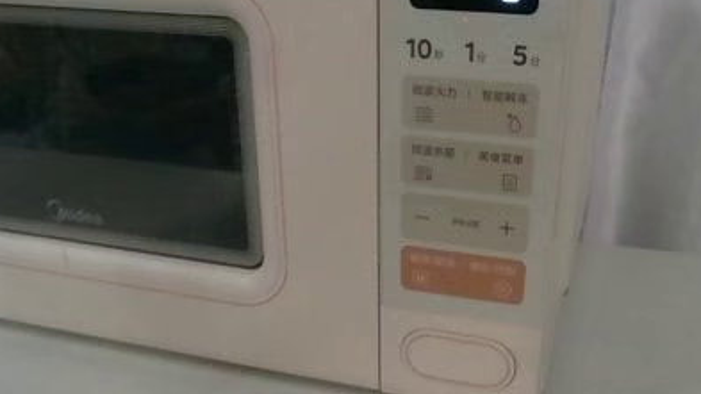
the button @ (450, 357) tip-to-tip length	57 millimetres.
